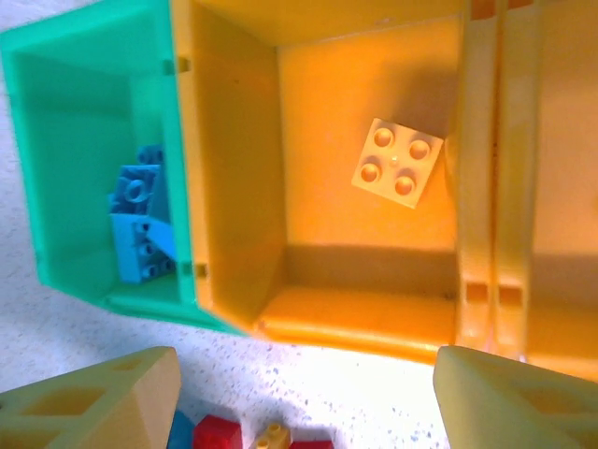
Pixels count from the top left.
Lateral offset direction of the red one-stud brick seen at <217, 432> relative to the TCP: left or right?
Left.
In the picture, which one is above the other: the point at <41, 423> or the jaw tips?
In the picture, the jaw tips are above the point at <41, 423>.
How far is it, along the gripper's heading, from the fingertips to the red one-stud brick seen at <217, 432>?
10.7 centimetres ahead.
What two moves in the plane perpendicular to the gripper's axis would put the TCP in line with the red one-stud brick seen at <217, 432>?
Move 6.4 centimetres left and 18.5 centimetres down.
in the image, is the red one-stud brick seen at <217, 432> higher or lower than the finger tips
The red one-stud brick seen at <217, 432> is lower in the image.
